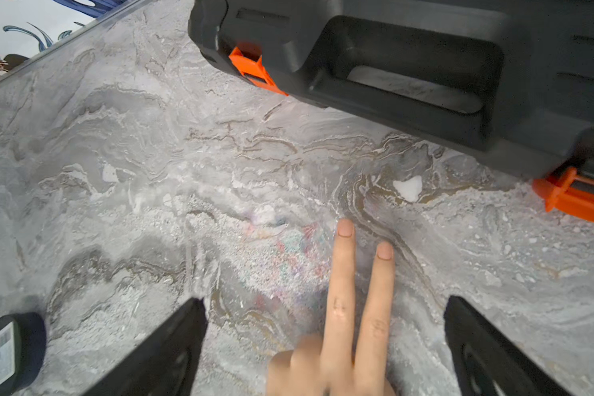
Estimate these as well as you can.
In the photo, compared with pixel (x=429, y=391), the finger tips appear higher.
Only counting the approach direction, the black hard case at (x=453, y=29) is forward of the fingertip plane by 10.0 cm.
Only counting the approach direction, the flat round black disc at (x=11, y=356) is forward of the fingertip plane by 10.4 cm.
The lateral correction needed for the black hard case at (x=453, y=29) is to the right.
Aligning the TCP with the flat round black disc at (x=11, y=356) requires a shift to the left.
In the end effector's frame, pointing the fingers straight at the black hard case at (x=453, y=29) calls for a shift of 6.8 cm right and 8.2 cm up.
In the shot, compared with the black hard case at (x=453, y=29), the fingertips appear lower.
